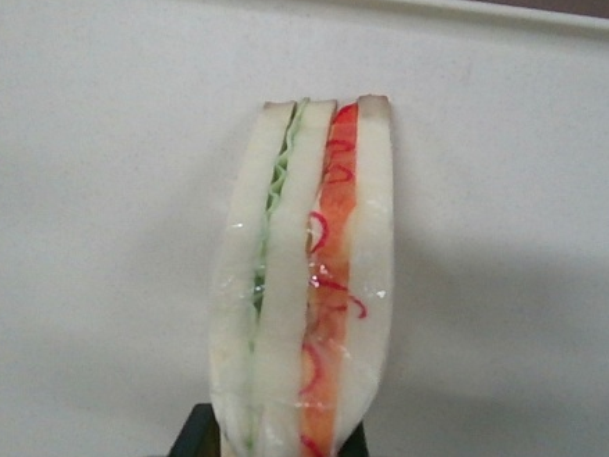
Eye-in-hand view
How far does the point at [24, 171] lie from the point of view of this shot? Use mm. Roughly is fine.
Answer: 222mm.
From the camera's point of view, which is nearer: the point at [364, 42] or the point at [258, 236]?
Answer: The point at [258, 236].
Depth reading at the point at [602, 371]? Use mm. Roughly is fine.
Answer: 205mm.
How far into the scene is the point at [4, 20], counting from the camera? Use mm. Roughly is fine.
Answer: 214mm.
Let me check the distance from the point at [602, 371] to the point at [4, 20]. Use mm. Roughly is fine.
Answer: 270mm.
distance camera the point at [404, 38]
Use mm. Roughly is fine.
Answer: 198mm.
